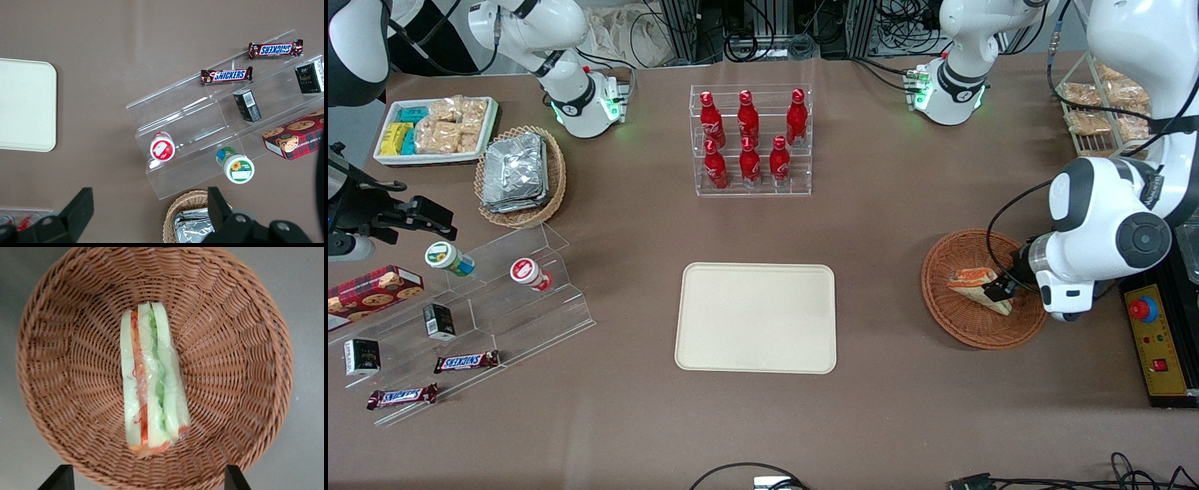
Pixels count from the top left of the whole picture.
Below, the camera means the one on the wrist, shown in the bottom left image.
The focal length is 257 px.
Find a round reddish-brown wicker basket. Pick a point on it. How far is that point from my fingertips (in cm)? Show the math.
Where the fingertips would meet: pixel (151, 468), depth ≈ 16.3 cm
Round reddish-brown wicker basket: pixel (248, 343), depth ≈ 27.8 cm
Forward = object depth − fingertip depth = 27.8 − 16.3 = 11.5 cm
Right of the fingertips ≈ 9.7 cm
Down from the fingertips ≈ -9.9 cm
Straight-line distance = √(forward² + right² + down²) = √(11.5² + 9.7² + (-9.9)²) = 18.0 cm
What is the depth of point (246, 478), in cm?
35.5
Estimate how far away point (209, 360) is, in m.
0.29
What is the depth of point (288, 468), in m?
0.34
